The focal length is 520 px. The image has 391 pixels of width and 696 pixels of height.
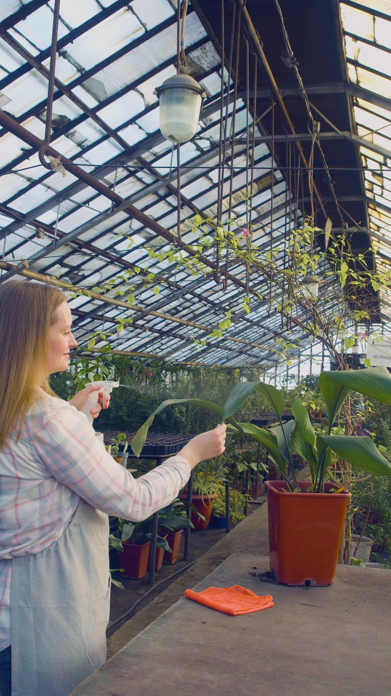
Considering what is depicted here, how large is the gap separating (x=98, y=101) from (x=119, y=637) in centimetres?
528

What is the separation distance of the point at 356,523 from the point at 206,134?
17.9ft

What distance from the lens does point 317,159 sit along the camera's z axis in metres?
7.30

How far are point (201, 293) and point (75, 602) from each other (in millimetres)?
12979

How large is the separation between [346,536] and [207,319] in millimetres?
14627

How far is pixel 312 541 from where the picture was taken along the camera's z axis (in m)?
1.33

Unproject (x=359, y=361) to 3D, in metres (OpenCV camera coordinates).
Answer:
(2.90, 0.25, 9.24)

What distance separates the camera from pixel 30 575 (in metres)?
0.88

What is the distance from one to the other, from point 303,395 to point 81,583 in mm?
7239

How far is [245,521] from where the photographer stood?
376cm

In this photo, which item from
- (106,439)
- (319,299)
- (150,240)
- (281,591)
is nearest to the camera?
(281,591)

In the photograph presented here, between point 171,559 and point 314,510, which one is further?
point 171,559

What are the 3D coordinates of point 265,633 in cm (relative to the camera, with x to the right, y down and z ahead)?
(14, 55, 101)

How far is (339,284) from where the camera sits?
3.02 meters

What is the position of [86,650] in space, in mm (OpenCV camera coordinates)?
(-189, 522, 903)

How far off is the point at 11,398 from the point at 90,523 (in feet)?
0.88

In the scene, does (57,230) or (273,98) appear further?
(57,230)

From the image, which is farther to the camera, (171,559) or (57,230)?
(57,230)

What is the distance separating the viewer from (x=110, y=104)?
584 centimetres

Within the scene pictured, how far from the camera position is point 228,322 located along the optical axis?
223 cm

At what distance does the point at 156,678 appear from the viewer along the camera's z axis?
811mm

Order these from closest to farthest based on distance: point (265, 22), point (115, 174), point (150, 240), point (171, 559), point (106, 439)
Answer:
1. point (106, 439)
2. point (171, 559)
3. point (265, 22)
4. point (115, 174)
5. point (150, 240)

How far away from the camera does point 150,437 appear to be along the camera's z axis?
10.7 ft
